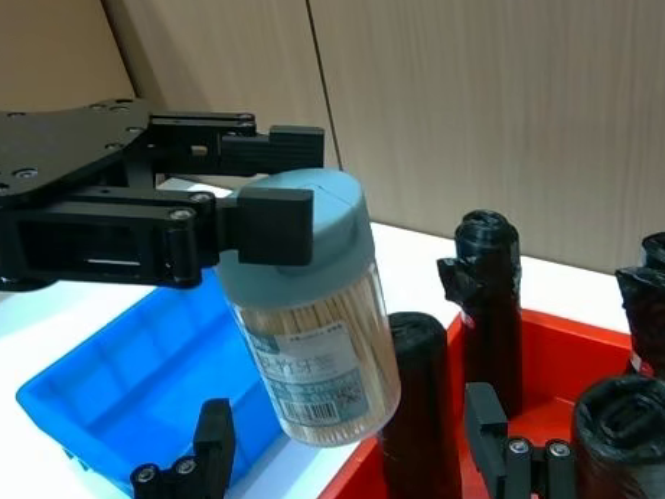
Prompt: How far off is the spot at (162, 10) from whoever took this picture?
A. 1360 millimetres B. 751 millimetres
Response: B.

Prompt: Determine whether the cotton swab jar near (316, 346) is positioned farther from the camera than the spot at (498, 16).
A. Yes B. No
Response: B.

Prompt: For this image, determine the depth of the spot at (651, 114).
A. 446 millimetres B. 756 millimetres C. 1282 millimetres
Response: A.

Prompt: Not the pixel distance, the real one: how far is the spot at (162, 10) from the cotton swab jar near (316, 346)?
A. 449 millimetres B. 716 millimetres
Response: B.

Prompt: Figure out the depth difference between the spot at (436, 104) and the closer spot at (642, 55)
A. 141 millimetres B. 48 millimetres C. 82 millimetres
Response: A.

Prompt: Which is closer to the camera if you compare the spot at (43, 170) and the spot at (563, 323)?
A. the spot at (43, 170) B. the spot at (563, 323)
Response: A.

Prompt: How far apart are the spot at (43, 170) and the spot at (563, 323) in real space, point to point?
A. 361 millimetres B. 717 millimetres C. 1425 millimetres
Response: A.

